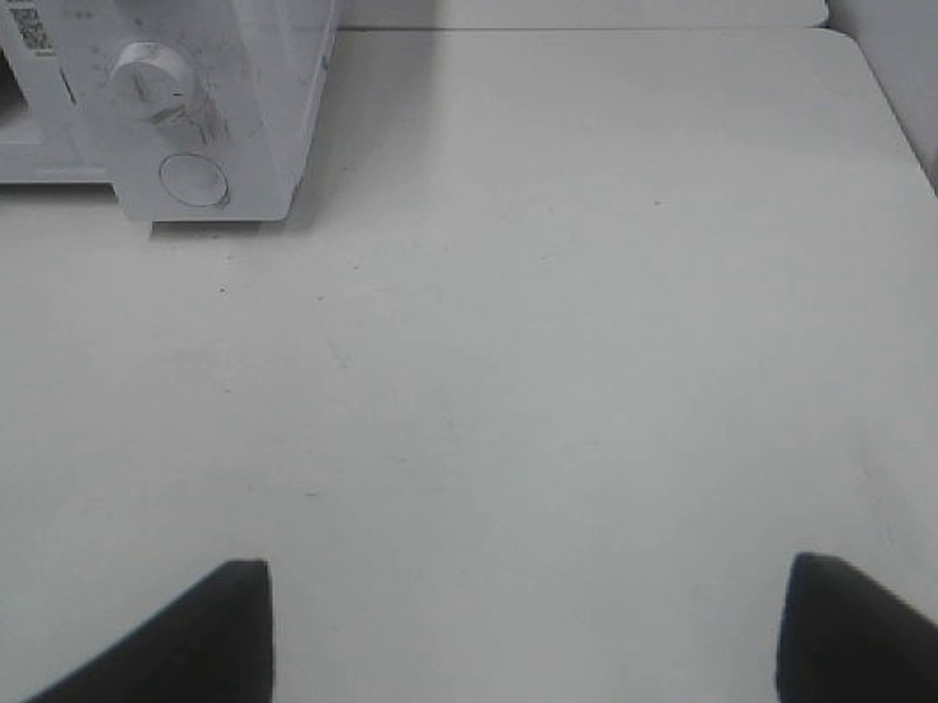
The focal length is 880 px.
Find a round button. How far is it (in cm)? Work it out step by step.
Position in the image: (195, 181)
Edges: (161, 180), (225, 180)
Apparent size = 225 - 161 = 64 px
Actual size ≈ 3.4 cm
Depth = focal length × actual size / apparent size = 880 × 3.4 / 64 = 46.8 cm
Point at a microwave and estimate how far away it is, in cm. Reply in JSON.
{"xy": [176, 101], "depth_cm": 43.3}
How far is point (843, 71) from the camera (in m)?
0.640
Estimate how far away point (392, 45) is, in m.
0.662
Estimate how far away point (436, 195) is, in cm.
54.5
